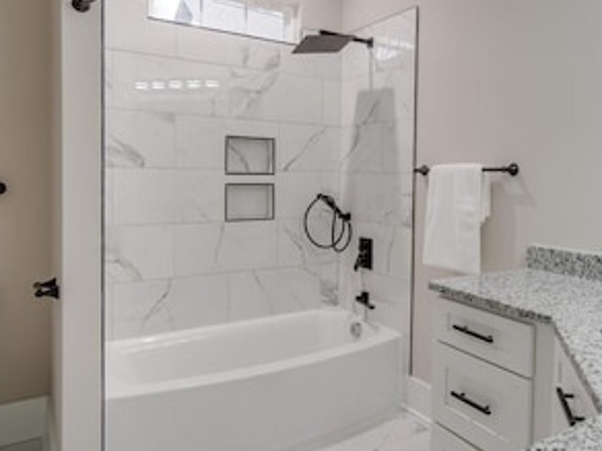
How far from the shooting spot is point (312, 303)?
3.37 meters

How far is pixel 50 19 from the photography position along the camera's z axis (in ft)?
7.97

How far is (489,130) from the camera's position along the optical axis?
2192mm

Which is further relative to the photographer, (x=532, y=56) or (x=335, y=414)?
(x=335, y=414)

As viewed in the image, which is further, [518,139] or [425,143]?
[425,143]

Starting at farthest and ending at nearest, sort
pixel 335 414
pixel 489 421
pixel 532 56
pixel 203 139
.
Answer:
pixel 203 139 → pixel 335 414 → pixel 532 56 → pixel 489 421

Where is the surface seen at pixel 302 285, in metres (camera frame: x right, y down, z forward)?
(0.06, 0.37, 3.33)

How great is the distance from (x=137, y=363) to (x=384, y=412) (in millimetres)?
1293

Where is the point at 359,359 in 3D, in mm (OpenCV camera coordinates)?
(340, 683, 2617)

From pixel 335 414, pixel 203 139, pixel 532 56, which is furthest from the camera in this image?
pixel 203 139

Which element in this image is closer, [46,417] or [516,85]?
[516,85]

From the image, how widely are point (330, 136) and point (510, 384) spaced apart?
7.32ft

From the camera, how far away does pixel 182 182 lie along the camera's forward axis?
298cm

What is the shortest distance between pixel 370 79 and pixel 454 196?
1154mm

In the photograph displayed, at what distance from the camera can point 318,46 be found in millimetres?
2792

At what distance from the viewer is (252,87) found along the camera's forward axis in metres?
3.08

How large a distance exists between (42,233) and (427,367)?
2.01 metres

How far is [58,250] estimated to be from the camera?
211cm

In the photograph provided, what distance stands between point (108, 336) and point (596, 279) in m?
2.41

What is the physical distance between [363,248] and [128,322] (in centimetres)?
134

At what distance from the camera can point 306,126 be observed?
3.26 m

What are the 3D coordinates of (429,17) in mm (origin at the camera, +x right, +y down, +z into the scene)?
(707, -1123, 2510)

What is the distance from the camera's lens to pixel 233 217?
3.12m
